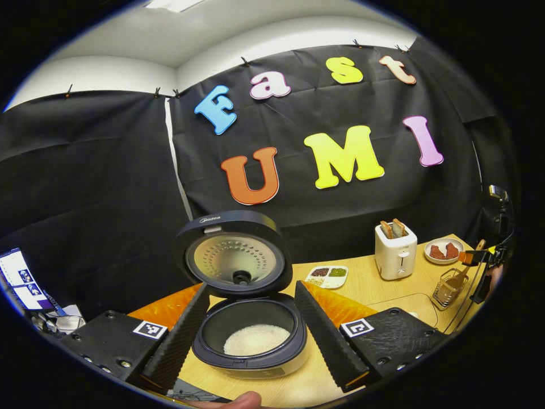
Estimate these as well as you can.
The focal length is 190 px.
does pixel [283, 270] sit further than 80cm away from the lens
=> nope
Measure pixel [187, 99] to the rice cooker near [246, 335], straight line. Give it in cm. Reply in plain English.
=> From pixel [187, 99] to the rice cooker near [246, 335] it is 137.0cm.
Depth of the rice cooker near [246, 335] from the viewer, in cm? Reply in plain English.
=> From where the picture was taken, the rice cooker near [246, 335] is about 30.0cm away.
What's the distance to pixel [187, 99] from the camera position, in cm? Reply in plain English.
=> Pixel [187, 99] has a depth from the camera of 90.4cm.
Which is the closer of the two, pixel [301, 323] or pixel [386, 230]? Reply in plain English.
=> Checking pixel [301, 323] against pixel [386, 230], the one with less depth is pixel [301, 323].
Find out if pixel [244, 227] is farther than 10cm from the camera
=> yep
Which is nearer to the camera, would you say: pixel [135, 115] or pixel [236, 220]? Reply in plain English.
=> Comparing how far pixel [135, 115] and pixel [236, 220] are from the camera, the nearer is pixel [236, 220].
